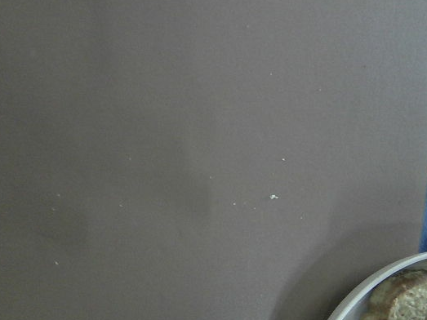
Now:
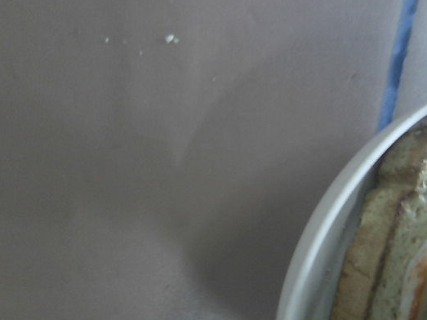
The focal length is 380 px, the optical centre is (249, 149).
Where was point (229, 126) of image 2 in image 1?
[312, 247]
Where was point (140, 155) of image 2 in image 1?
[255, 274]
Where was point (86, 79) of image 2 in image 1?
[223, 229]
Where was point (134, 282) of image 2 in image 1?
out of view
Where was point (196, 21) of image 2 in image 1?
[289, 182]
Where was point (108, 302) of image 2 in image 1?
out of view
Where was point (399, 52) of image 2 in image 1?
out of view
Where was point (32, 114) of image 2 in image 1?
[191, 255]
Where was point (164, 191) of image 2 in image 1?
[271, 297]
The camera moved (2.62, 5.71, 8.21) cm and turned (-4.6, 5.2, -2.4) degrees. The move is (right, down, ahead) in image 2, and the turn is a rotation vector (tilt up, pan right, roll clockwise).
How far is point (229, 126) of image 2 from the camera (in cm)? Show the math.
Match in image 1: (312, 247)
Lens distortion: small
Without the rotation = (312, 247) rotated by (4.6, -5.2, 2.4) degrees = (273, 216)
Disparity in y = 216 - 126 = 90 px
Pixels from centre = 216 - 149 = 67 px
Depth = (focal length × move down - pixels from centre × move ahead) / disparity = (380 × 5.71 - 67 × 8.21) / 90 = (2169.8 - 550.07) / 90 = 1619.73 / 90 = 18.0 cm
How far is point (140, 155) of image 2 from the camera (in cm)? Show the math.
Match in image 1: (255, 274)
Lens distortion: small
Without the rotation = (255, 274) rotated by (4.6, -5.2, 2.4) degrees = (216, 241)
Disparity in y = 241 - 155 = 86 px
Pixels from centre = 241 - 149 = 92 px
Depth = (focal length × move down - pixels from centre × move ahead) / disparity = (380 × 5.71 - 92 × 8.21) / 86 = (2169.8 - 755.32) / 86 = 1414.48 / 86 = 16.4 cm
